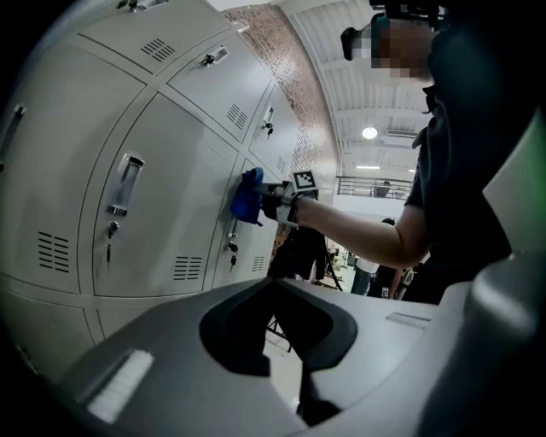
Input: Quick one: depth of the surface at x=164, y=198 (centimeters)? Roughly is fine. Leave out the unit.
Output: 21
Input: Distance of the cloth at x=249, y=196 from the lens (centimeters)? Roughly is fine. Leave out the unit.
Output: 36
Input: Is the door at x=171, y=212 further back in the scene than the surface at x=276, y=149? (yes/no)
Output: No.
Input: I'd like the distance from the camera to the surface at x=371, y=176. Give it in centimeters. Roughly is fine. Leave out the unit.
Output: 466
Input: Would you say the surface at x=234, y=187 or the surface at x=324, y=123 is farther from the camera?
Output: surface at x=324, y=123
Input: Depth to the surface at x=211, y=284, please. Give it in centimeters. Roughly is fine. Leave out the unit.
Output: 33
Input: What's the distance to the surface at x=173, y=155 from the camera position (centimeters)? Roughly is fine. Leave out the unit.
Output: 21
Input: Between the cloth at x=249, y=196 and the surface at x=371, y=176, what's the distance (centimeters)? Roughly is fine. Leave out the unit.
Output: 635
